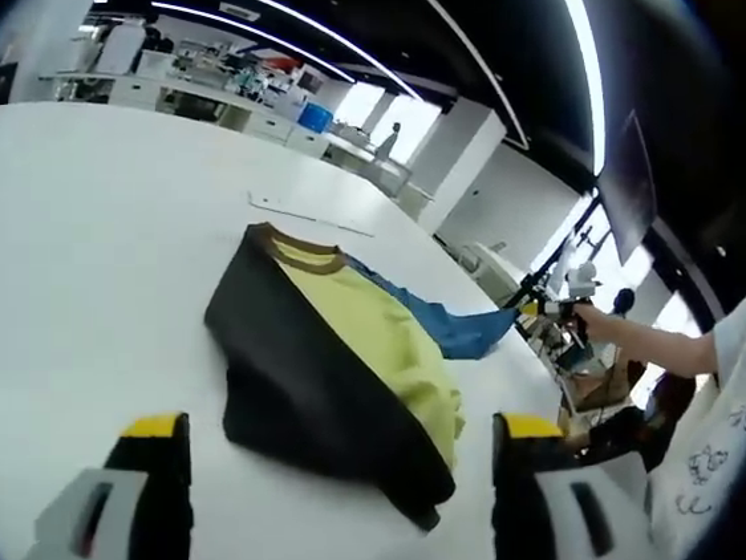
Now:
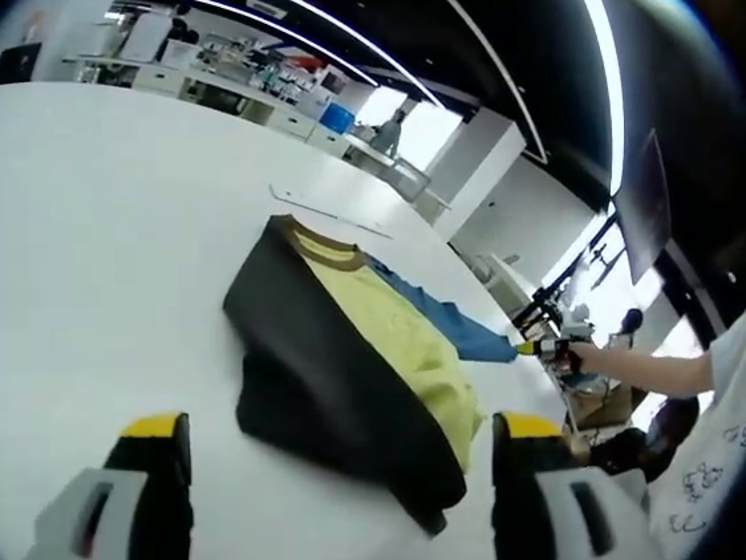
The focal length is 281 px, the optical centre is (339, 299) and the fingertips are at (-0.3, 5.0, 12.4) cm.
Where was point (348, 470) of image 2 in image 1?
[337, 474]
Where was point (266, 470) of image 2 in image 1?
[256, 478]
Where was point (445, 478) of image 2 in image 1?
[433, 475]
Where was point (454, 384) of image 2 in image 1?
[437, 382]
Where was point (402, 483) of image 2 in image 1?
[391, 482]
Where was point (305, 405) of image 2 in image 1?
[289, 413]
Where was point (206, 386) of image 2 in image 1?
[191, 397]
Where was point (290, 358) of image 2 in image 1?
[270, 368]
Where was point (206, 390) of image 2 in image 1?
[192, 401]
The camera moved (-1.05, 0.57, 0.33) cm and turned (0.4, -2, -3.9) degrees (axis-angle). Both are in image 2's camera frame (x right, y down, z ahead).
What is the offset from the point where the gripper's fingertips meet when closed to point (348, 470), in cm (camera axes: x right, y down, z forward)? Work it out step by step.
In image 1: (337, 474)
Lens distortion: too large to triangulate
Depth ≈ 16.9 cm
Right of the camera ≈ 0.7 cm
Down from the camera ≈ 11.9 cm
Offset = (right, down, depth) - fingertips = (0.7, 11.9, 16.9) - (-0.3, 5.0, 12.4) = (1.0, 6.9, 4.5) cm
Between the fingers? no
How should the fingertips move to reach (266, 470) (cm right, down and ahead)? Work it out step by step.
In image 1: (256, 478)
Lens distortion: too large to triangulate
Depth ≈ 14.1 cm
Right of the camera ≈ -4.4 cm
Down from the camera ≈ 10.3 cm
Offset = (right, down, depth) - fingertips = (-4.4, 10.3, 14.1) - (-0.3, 5.0, 12.4) = (-4.1, 5.3, 1.7) cm
Between the fingers? no
